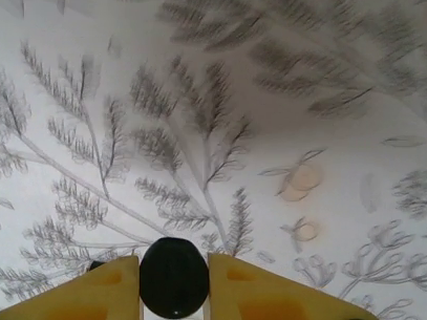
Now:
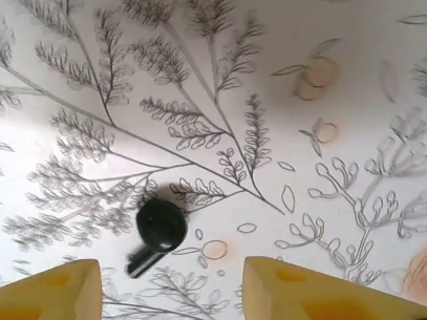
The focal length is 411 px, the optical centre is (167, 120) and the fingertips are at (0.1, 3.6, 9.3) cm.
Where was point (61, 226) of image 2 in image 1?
[46, 282]
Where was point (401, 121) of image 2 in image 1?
[379, 231]
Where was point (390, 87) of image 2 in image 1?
[370, 199]
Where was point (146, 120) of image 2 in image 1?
[138, 199]
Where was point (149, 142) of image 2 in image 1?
[138, 218]
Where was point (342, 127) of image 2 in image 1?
[322, 229]
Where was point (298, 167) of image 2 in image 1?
[277, 260]
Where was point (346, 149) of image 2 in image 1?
[325, 249]
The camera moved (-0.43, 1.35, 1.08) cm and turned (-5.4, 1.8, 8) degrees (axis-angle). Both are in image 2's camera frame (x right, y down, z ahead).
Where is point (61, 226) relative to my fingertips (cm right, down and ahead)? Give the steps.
Match in image 1: (46, 282)
Lens distortion: small
With the camera's turn undone = (46, 282) rotated by (5.4, -1.8, -8) degrees = (57, 256)
Parallax in y = 256 - 226 = 30 px
Pixels from centre = 256 - 120 = 136 px
Depth = (focal length · move down - pixels from centre · move ahead) / parallax = (411 · 1.35 - 136 · 1.08) / 30 = (554.85 - 146.88) / 30 = 407.97 / 30 = 13.6 cm
Right of the camera = (x - centre x) · depth / focal length = (61 - 167) · 13.6 / 411 = -3.5 cm
Down from the camera = (y - centre y) · depth / focal length = (226 - 120) · 13.6 / 411 = 3.5 cm
Offset = (right, down, depth) - fingertips = (-3.5, 3.5, 13.6) - (0.1, 3.6, 9.3) = (-3.6, -0.1, 4.3) cm
Between the fingers? no
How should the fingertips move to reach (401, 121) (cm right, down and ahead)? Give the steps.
Match in image 1: (379, 231)
Lens distortion: small
With the camera's turn undone = (379, 231) rotated by (5.4, -1.8, -8) degrees = (370, 161)
Parallax in y = 161 - 121 = 40 px
Pixels from centre = 161 - 120 = 41 px
Depth = (focal length · move down - pixels from centre · move ahead) / parallax = (411 · 1.35 - 41 · 1.08) / 40 = (554.85 - 44.28) / 40 = 510.57 / 40 = 12.8 cm
Right of the camera = (x - centre x) · depth / focal length = (401 - 167) · 12.8 / 411 = 7.3 cm
Down from the camera = (y - centre y) · depth / focal length = (121 - 120) · 12.8 / 411 = 0.0 cm
Offset = (right, down, depth) - fingertips = (7.3, 0.0, 12.8) - (0.1, 3.6, 9.3) = (7.2, -3.6, 3.5) cm
Between the fingers? no
